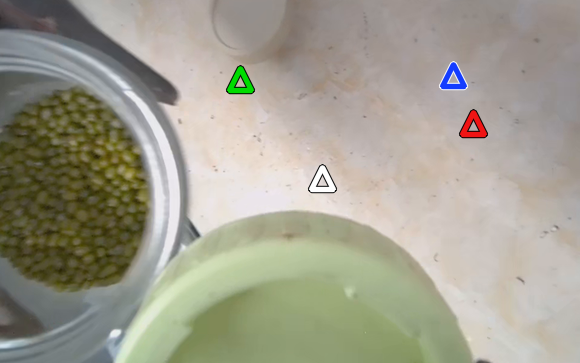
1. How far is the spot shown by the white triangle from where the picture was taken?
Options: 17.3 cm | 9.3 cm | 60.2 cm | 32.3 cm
32.3 cm
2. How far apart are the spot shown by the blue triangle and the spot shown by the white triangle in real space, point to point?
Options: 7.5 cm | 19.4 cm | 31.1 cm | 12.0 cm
12.0 cm
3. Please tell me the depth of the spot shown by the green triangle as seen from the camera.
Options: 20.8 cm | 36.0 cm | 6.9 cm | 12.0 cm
36.0 cm
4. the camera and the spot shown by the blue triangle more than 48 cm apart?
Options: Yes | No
No
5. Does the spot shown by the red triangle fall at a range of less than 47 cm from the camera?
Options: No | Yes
Yes
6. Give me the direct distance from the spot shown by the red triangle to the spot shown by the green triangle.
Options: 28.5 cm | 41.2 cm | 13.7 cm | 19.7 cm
19.7 cm
